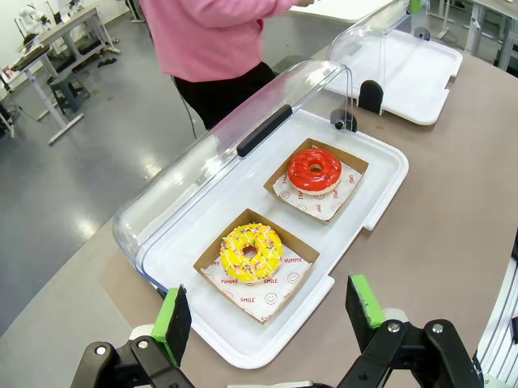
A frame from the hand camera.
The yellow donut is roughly 9.1 cm across.
